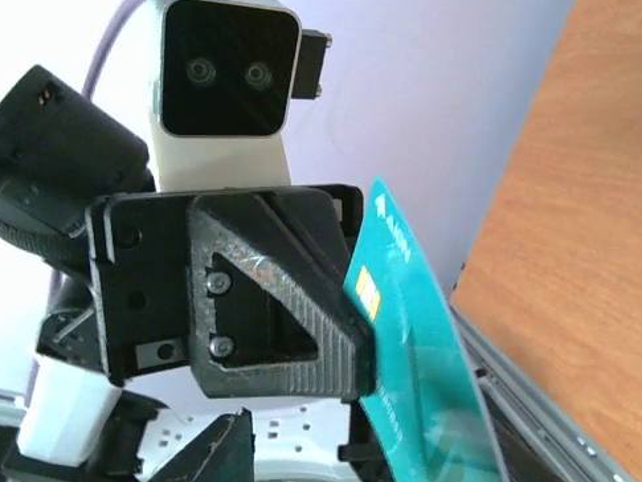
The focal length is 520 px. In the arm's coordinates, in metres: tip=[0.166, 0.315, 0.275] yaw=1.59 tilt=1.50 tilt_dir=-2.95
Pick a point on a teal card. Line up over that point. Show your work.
Teal card: at (429, 419)
Spot straight below the gripper: (420, 459)
Gap right in the picture: about 0.008 m
Gap up in the picture: about 0.003 m
Picture right, in the arm's axes = (cos(yaw), sin(yaw)) = (cos(1.59), sin(1.59)) = (-0.019, 1.000)
Picture up, in the arm's axes = (-sin(yaw), cos(yaw)) = (-1.000, -0.019)
Move = gap right * picture right + gap up * picture up = 0.008 * (-0.019, 1.000) + 0.003 * (-1.000, -0.019) = (-0.003, 0.008) m
New position = tip + move = (0.166, 0.315) + (-0.003, 0.008) = (0.163, 0.323) m
Length of the move = sqrt((-0.003)^2 + 0.008^2) = 0.009 m
Already lined up (within 0.02 m)? 0.009 < 0.02, so yes
